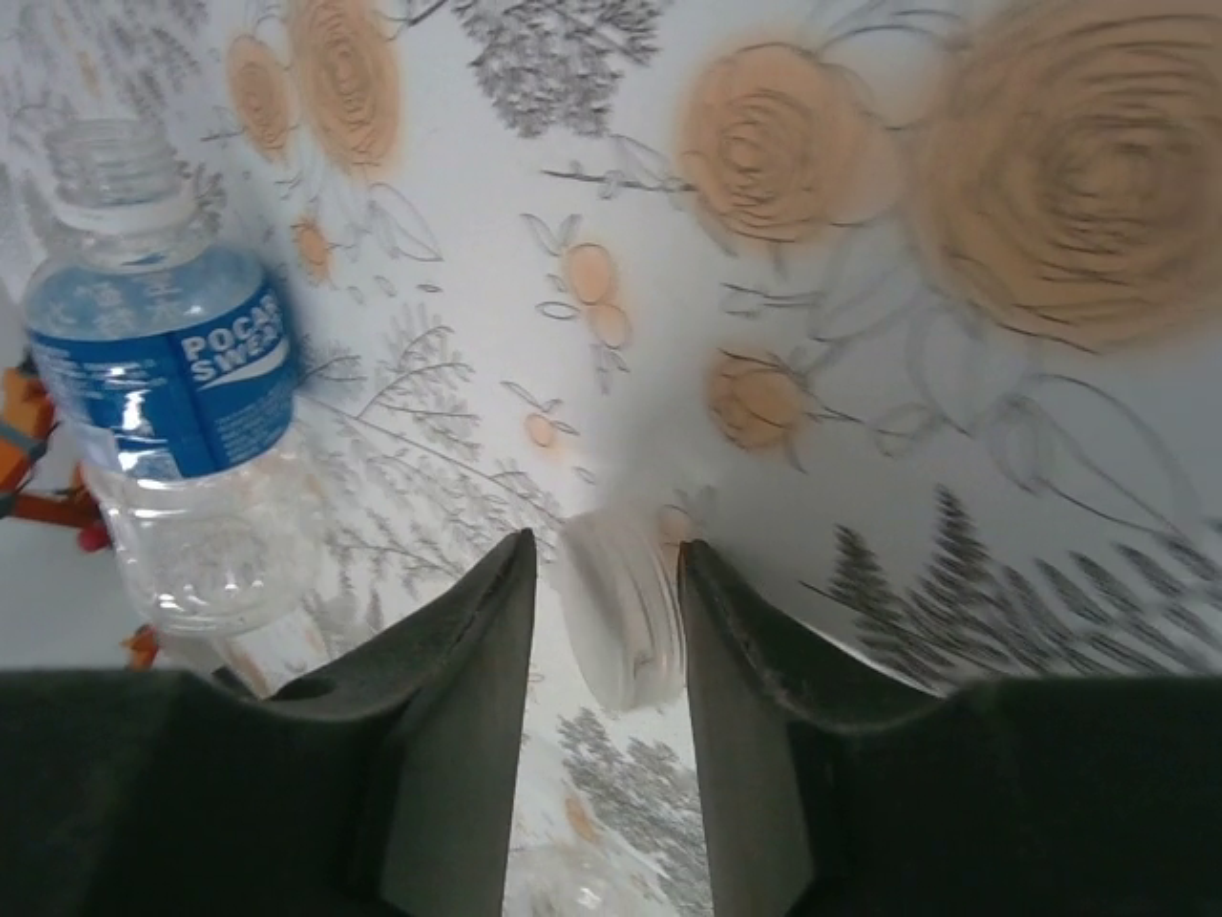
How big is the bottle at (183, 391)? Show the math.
True span ≈ 16.1 cm
Endpoints: (74, 122), (276, 618)
Apparent span = √((276 − 74)² + (618 − 122)²) = 536 px
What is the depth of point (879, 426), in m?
0.111
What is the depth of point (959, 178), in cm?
9.0
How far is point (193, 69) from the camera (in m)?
0.205
